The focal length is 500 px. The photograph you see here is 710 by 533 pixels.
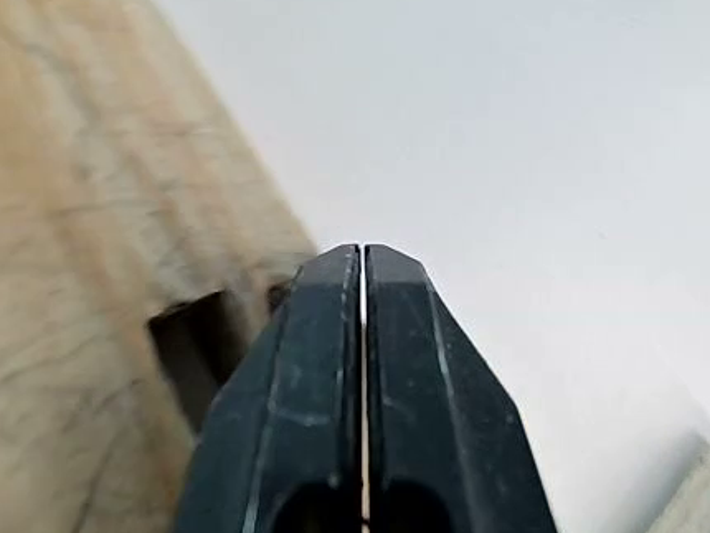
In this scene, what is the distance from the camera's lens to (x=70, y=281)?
0.297ft

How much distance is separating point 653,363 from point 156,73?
0.14m

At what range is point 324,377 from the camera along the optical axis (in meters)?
0.06

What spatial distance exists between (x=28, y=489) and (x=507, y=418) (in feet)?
0.23

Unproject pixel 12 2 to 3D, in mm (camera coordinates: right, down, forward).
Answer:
(-78, -60, 111)

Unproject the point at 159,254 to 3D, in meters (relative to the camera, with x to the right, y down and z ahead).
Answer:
(-0.038, -0.002, 0.097)

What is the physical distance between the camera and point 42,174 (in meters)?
0.10

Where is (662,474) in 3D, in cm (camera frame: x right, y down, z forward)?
(7.3, 4.9, 12.1)

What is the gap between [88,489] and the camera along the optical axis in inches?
3.10

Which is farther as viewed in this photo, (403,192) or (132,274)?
(403,192)

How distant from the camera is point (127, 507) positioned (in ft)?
0.26

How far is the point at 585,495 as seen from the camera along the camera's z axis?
0.370 feet

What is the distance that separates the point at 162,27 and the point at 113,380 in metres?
0.09

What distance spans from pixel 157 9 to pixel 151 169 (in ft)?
0.16

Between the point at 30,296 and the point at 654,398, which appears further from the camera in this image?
the point at 654,398

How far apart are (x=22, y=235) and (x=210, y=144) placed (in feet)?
0.13

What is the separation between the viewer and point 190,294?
95 millimetres

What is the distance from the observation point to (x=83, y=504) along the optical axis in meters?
0.08

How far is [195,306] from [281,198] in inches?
1.23

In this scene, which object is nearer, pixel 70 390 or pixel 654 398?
pixel 70 390

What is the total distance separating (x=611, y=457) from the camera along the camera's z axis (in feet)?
0.39
